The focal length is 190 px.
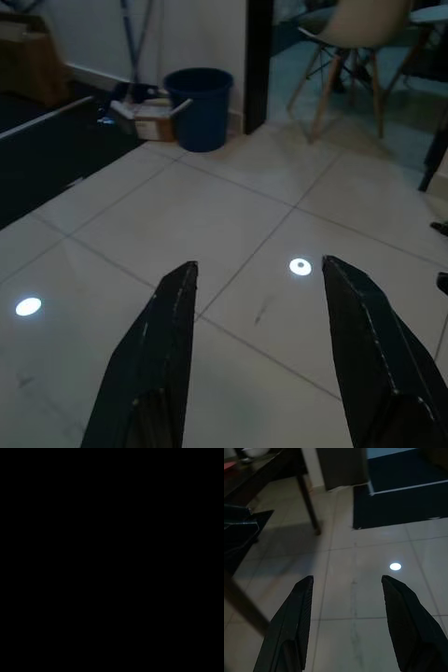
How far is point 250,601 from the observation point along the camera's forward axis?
628 mm

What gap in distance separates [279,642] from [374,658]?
0.844 meters

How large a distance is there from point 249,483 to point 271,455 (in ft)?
1.059

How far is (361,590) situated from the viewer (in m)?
1.047

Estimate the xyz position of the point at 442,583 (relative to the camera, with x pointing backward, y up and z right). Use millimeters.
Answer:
(-983, -117, 541)

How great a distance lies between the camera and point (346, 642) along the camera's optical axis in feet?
2.830

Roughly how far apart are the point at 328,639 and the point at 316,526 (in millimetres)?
862

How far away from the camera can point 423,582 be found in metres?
1.010

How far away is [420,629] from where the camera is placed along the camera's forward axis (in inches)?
2.84

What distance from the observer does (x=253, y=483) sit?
674 mm

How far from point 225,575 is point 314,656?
21.60 inches

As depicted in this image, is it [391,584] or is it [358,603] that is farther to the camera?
[358,603]

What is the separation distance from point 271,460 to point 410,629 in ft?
3.072

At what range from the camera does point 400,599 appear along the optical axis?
84mm

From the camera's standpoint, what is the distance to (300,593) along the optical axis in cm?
8.9

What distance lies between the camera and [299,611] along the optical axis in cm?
7.7

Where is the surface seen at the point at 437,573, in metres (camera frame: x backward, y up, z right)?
(-1.031, -0.071, 0.538)

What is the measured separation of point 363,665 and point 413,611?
822mm

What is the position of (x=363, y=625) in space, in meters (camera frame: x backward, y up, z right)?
(-0.904, -0.310, 0.130)
